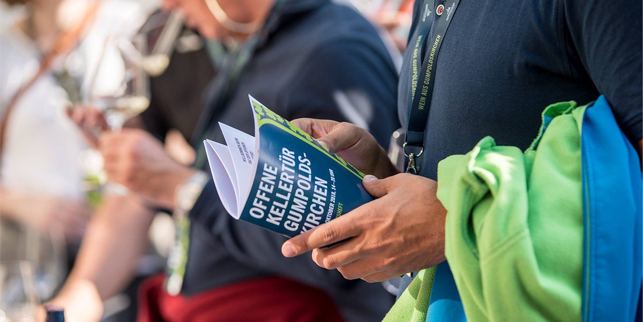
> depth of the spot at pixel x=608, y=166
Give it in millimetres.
Estimated at 915 millimetres.
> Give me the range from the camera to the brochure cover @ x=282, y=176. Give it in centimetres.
96.8 centimetres or so.
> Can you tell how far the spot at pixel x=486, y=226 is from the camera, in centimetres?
I'd say 90.2 centimetres.
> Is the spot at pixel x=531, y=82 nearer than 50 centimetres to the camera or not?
no
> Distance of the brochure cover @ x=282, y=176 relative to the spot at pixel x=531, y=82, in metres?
Approximately 0.299 metres.
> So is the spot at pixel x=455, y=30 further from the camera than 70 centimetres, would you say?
yes
